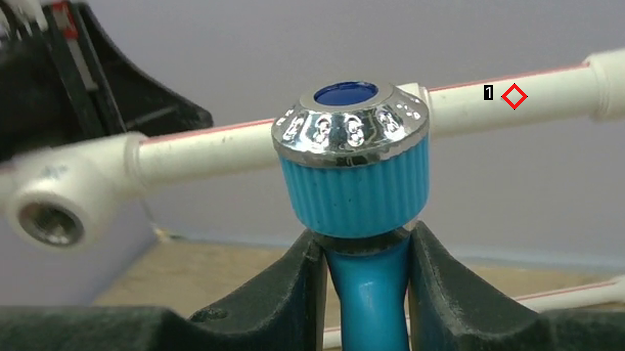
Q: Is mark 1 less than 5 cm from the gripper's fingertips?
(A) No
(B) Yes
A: (A)
